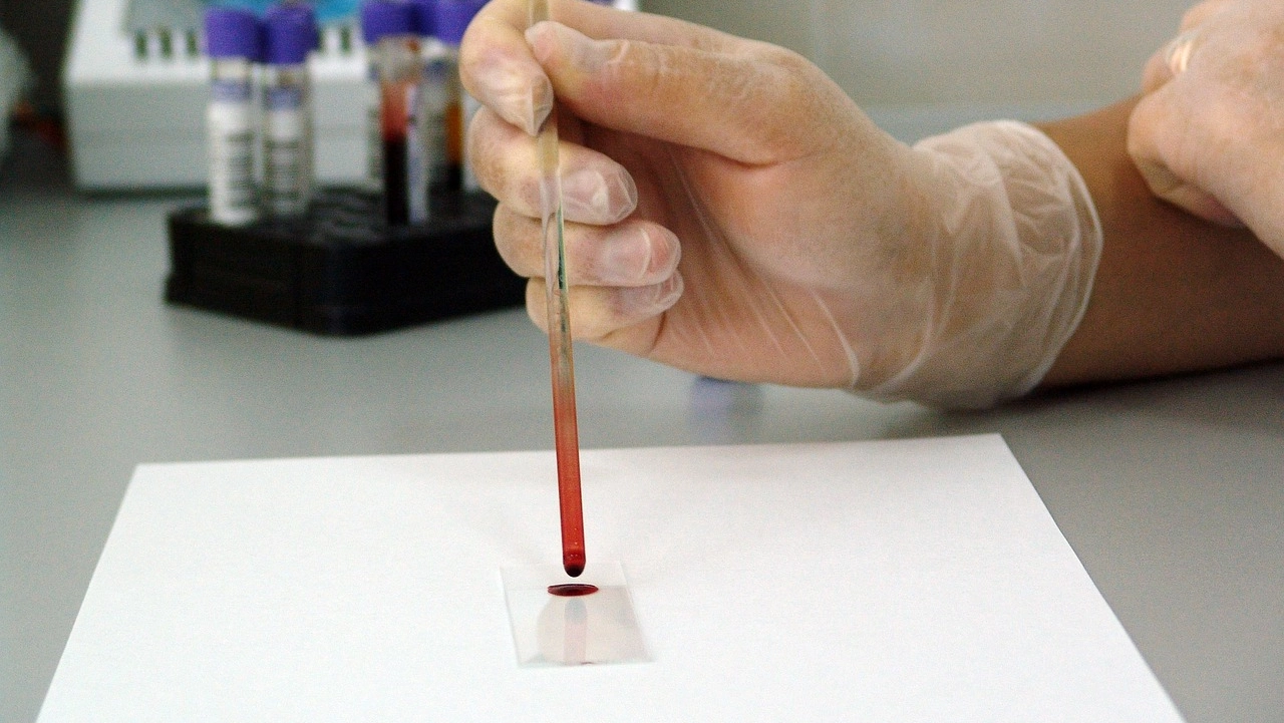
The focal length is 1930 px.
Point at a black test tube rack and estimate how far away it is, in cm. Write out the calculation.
Location: (344, 265)
Endpoints: (170, 268), (524, 280)
Size in pixels = sqrt((524 - 170)^2 + (280 - 268)^2) = 354 px
True size: about 11.1 cm
Distance from the camera = focal length * true size / size in pixels = 1930 * 11.1 / 354 = 60.5 cm
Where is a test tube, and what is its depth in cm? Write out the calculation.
Location: (232, 113)
Endpoints: (232, 8), (232, 224)
Size in pixels = 224 - 8 = 216 px
True size: about 6.9 cm
Distance from the camera = focal length * true size / size in pixels = 1930 * 6.9 / 216 = 61.7 cm
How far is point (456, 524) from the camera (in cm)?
43.7
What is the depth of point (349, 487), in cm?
45.4
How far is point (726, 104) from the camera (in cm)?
44.3
